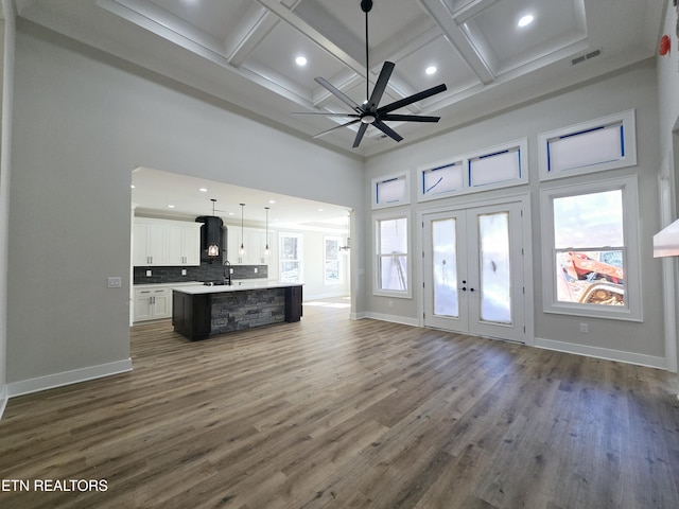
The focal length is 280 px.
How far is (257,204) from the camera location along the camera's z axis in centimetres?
616

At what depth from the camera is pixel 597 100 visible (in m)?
4.02

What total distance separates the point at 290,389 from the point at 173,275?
19.4 feet

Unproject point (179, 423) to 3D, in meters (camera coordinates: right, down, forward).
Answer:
(-1.34, 1.42, 2.33)

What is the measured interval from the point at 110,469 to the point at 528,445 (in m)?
2.88

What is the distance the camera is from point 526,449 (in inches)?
78.8

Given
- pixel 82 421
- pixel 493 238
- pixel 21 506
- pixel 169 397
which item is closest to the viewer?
pixel 21 506

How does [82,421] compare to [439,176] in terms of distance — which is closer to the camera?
[82,421]

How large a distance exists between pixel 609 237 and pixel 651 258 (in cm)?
50

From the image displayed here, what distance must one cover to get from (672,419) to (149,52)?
6665 mm

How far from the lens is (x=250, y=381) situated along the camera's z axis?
3166 millimetres

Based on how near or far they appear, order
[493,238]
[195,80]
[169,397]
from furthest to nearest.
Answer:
[493,238], [195,80], [169,397]

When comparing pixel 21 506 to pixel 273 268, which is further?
pixel 273 268

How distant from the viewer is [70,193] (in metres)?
3.19

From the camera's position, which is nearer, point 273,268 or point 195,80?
point 195,80

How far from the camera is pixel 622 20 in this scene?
3146 mm

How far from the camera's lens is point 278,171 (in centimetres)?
522

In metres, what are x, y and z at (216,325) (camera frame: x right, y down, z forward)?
(-2.35, 1.36, 5.34)

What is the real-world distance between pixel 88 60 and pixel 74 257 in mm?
2370

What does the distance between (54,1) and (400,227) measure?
5956mm

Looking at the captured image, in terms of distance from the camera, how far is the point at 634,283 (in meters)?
3.70

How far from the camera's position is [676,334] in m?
2.97

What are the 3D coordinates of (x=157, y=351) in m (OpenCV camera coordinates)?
(-2.79, 1.49, 4.27)
